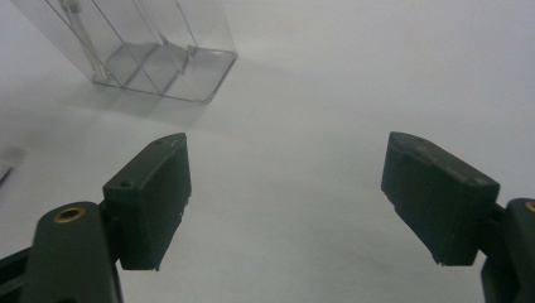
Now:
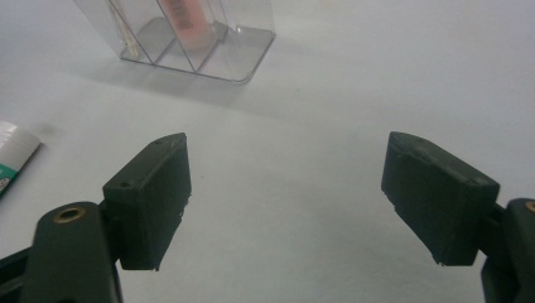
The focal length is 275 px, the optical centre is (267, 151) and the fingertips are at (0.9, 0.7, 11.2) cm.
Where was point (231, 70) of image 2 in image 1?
[194, 90]
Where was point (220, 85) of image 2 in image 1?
[183, 105]
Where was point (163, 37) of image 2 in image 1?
[128, 62]
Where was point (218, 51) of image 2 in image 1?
[182, 73]
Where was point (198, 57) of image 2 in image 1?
[164, 79]
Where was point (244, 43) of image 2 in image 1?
[206, 65]
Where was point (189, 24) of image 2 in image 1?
[154, 50]
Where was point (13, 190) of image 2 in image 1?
out of view
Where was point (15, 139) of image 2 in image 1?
out of view
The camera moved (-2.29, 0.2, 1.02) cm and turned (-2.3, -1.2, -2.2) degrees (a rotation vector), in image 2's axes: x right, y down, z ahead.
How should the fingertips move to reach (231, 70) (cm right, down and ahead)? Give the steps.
In image 1: (194, 90)
Lens distortion: small
Corrected for the turn = (194, 90) rotated by (2.3, 1.2, 2.2) degrees = (202, 76)
Parallax in x = 202 - 231 = -29 px
Pixels from centre = 202 - 267 = -65 px
Depth = (focal length · move right - pixels from centre · move ahead) / parallax = (275 · (-2.29) - (-65) · 1.02) / (-29) = (-629.75 - (-66.3)) / (-29) = -563.45 / (-29) = 19.4 cm
Right of the camera = (x - centre x) · depth / focal length = (231 - 267) · 19.4 / 275 = -2.5 cm
Down from the camera = (y - centre y) · depth / focal length = (70 - 151) · 19.4 / 275 = -5.7 cm
Offset = (right, down, depth) - fingertips = (-2.5, -5.7, 19.4) - (0.9, 0.7, 11.2) = (-3.4, -6.4, 8.2) cm
Between the fingers? no
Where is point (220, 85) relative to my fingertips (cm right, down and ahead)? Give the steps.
In image 1: (183, 105)
Lens distortion: small
Corrected for the turn = (183, 105) rotated by (2.3, 1.2, 2.2) degrees = (191, 91)
Parallax in x = 191 - 220 = -29 px
Pixels from centre = 191 - 267 = -76 px
Depth = (focal length · move right - pixels from centre · move ahead) / parallax = (275 · (-2.29) - (-76) · 1.02) / (-29) = (-629.75 - (-77.52)) / (-29) = -552.23 / (-29) = 19.0 cm
Right of the camera = (x - centre x) · depth / focal length = (220 - 267) · 19.0 / 275 = -3.2 cm
Down from the camera = (y - centre y) · depth / focal length = (85 - 151) · 19.0 / 275 = -4.6 cm
Offset = (right, down, depth) - fingertips = (-3.2, -4.6, 19.0) - (0.9, 0.7, 11.2) = (-4.1, -5.3, 7.8) cm
Between the fingers? no
